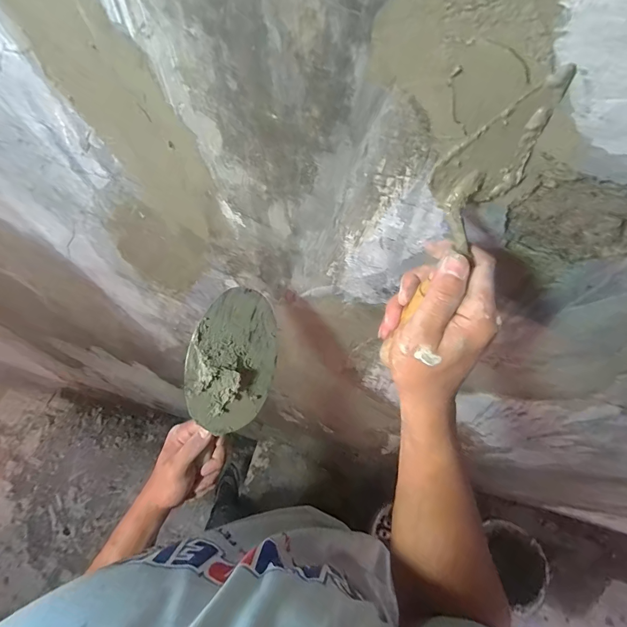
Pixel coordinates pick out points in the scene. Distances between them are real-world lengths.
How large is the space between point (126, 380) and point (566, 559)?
1.90m

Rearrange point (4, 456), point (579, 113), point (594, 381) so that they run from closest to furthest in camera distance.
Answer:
1. point (579, 113)
2. point (594, 381)
3. point (4, 456)

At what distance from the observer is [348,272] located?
427mm

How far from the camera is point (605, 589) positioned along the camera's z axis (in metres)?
1.16

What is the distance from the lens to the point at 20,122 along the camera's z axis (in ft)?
1.16

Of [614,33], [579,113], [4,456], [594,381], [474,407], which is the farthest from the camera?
[4,456]

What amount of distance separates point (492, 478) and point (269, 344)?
4.198ft

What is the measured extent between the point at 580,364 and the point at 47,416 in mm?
2492

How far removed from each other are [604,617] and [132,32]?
1803 mm

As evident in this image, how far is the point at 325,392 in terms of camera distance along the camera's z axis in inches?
43.34

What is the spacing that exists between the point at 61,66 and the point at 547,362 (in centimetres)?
61.8

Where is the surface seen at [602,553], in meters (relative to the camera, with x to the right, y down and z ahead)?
(0.968, 0.803, 1.193)

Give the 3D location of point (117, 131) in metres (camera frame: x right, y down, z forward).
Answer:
(-0.182, -0.169, 0.332)

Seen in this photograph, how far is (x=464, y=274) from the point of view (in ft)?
0.83

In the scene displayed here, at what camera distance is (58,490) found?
74.12 inches

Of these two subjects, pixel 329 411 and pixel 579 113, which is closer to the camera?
pixel 579 113

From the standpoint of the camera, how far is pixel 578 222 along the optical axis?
0.938ft

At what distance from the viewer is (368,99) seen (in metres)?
0.23

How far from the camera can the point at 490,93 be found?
8.41 inches

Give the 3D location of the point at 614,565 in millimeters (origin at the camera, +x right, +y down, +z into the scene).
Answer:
(998, 834, 1180)

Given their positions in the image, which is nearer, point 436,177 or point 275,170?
point 436,177

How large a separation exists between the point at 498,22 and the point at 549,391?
1.790 feet

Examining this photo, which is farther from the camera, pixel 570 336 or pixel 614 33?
pixel 570 336
